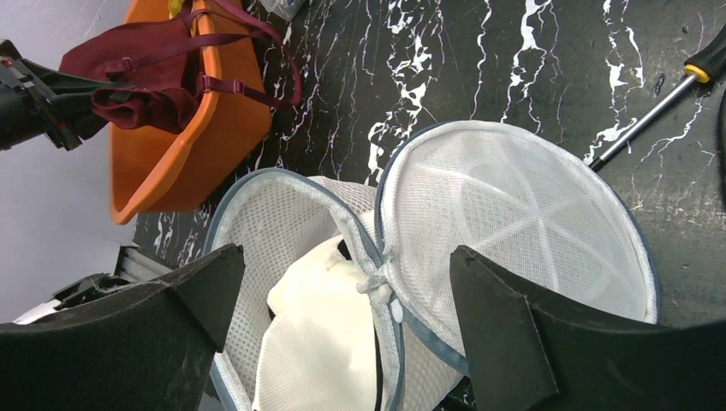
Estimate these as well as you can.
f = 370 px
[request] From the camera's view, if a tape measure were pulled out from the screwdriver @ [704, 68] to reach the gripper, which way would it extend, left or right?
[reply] left
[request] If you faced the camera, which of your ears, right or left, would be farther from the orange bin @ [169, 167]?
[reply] left
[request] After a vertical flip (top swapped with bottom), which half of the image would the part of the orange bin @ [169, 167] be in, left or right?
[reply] left
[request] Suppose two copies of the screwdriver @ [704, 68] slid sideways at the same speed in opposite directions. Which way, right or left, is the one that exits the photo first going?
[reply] right
